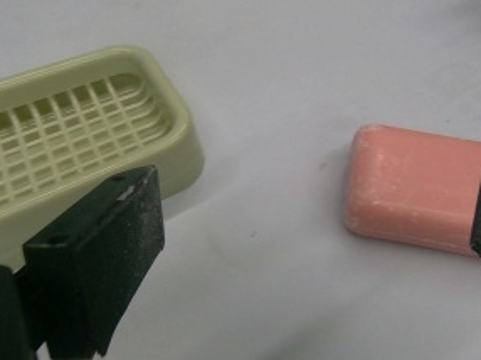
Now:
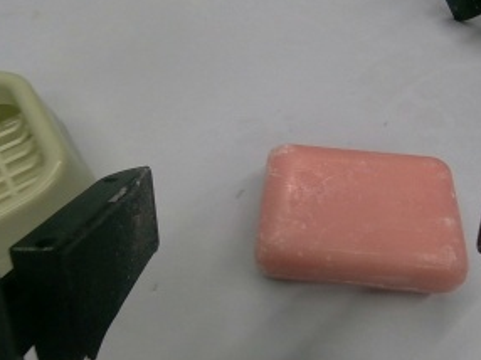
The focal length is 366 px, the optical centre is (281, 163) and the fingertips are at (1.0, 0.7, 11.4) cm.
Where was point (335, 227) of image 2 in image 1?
[420, 191]
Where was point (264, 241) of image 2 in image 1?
[361, 196]
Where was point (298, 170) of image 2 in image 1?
[386, 144]
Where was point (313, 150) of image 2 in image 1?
[398, 130]
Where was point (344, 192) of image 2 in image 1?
[426, 165]
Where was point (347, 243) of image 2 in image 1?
[431, 203]
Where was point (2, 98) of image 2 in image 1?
[129, 67]
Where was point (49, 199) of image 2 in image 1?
[171, 153]
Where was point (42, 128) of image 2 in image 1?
[170, 94]
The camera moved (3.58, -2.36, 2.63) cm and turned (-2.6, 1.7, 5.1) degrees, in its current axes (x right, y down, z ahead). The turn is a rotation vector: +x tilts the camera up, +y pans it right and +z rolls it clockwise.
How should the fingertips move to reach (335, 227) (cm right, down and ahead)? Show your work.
Match in image 1: (420, 191)
Lens distortion: small
Without the rotation = (420, 191) rotated by (2.6, -1.7, -5.1) degrees = (409, 162)
Shift in x = 409 − 335 = 74 px
Pixels from centre = 409 − 281 = 128 px
Depth = (focal length × move right − pixels from centre × move ahead) / shift = (366 × 3.58 − 128 × 2.63) / 74 = (1310.28 − 336.64) / 74 = 973.64 / 74 = 13.2 cm
Right of the camera = (x − centre x) × depth / focal length = (335 − 281) × 13.2 / 366 = 1.9 cm
Down from the camera = (y − centre y) × depth / focal length = (227 − 163) × 13.2 / 366 = 2.3 cm
Offset = (right, down, depth) − fingertips = (1.9, 2.3, 13.2) − (1.0, 0.7, 11.4) = (0.9, 1.6, 1.8) cm
Between the fingers? no
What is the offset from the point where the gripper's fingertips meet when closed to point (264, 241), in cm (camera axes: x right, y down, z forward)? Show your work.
Match in image 1: (361, 196)
Lens distortion: small
Without the rotation = (361, 196) rotated by (2.6, -1.7, -5.1) degrees = (351, 172)
Shift in x = 351 − 264 = 87 px
Pixels from centre = 351 − 281 = 70 px
Depth = (focal length × move right − pixels from centre × move ahead) / shift = (366 × 3.58 − 70 × 2.63) / 87 = (1310.28 − 184.1) / 87 = 1126.18 / 87 = 12.9 cm
Right of the camera = (x − centre x) × depth / focal length = (264 − 281) × 12.9 / 366 = -0.6 cm
Down from the camera = (y − centre y) × depth / focal length = (241 − 163) × 12.9 / 366 = 2.7 cm
Offset = (right, down, depth) − fingertips = (-0.6, 2.7, 12.9) − (1.0, 0.7, 11.4) = (-1.6, 2.0, 1.5) cm
Between the fingers? no
